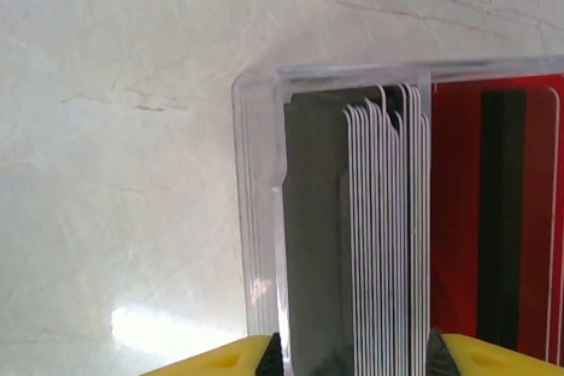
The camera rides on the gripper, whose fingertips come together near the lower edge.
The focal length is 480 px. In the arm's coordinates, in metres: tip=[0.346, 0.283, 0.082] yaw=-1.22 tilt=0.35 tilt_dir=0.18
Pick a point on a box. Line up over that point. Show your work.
Box: at (257, 252)
Spot straight below the gripper: (351, 336)
Gap right in the image ≈ -0.028 m
Gap up in the image ≈ 0.004 m
Image right, in the arm's axes = (cos(yaw), sin(yaw)) = (cos(-1.22), sin(-1.22)) = (0.344, -0.939)
Image up, in the arm's axes = (-sin(yaw), cos(yaw)) = (0.939, 0.344)
Move = gap right * image right + gap up * image up = -0.028 * (0.344, -0.939) + 0.004 * (0.939, 0.344) = (-0.006, 0.028) m
Target = tip + move = (0.346, 0.283) + (-0.006, 0.028) = (0.340, 0.311) m
Length of the move = sqrt((-0.006)^2 + 0.028^2) = 0.029 m
Lined up before moving (within 0.02 m)? 0.029 >= 0.02, so no
